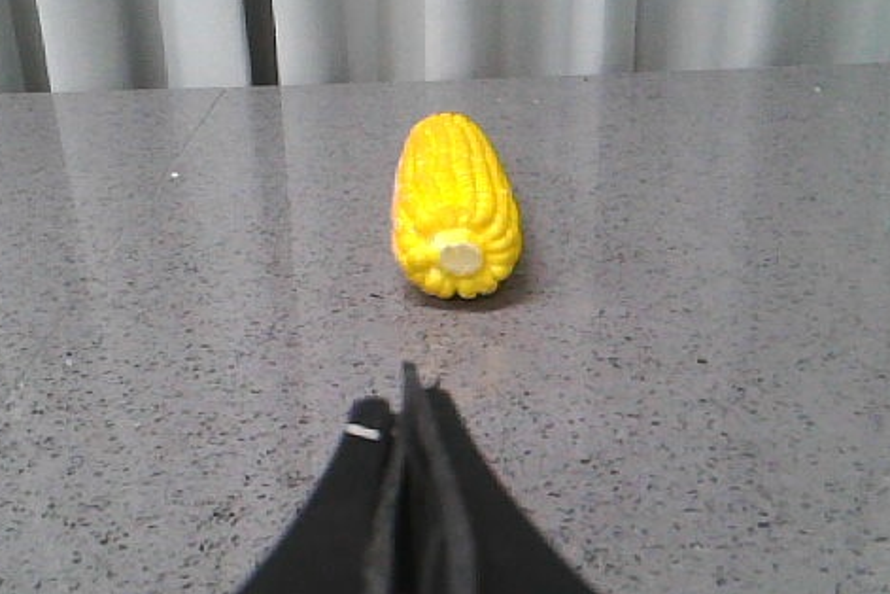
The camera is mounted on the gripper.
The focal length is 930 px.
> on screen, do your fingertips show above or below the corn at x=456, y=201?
below
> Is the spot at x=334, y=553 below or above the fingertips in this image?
below
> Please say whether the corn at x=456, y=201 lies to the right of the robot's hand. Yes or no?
yes
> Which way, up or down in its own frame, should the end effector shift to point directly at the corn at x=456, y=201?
down
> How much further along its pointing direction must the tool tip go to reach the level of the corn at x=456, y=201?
approximately 9.2 in
